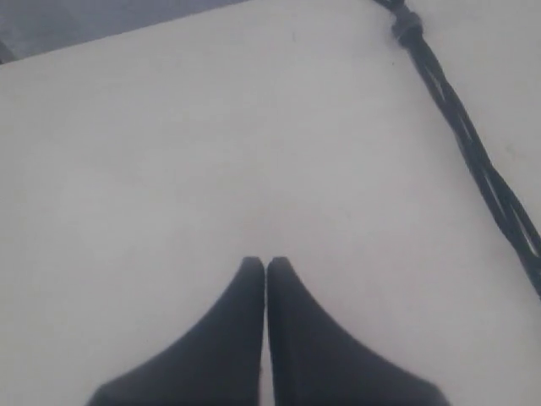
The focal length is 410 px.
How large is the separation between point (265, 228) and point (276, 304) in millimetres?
268

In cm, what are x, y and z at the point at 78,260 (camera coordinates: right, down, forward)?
(-16.5, 6.5, 36.3)

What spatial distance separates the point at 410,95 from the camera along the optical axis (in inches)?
16.02

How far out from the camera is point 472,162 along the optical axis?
0.36 m

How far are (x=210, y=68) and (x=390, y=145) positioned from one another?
0.21 m

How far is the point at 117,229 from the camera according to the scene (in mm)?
373

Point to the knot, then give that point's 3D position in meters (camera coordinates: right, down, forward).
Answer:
[406,25], at (0.139, -0.161, 0.425)

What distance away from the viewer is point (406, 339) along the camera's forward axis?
30.2cm

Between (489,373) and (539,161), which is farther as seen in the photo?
(539,161)

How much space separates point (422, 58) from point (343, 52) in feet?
0.26

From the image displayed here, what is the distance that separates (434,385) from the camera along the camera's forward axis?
0.29 m

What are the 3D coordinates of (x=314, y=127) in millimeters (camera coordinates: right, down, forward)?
(44, -56, 402)

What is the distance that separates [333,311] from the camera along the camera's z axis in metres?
0.32

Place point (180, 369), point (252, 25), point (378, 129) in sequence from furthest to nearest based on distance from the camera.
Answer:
point (252, 25)
point (378, 129)
point (180, 369)

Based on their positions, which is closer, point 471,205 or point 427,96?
point 471,205

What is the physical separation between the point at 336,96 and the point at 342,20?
0.11 metres

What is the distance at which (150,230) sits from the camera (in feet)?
1.21

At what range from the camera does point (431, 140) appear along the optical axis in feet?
1.24
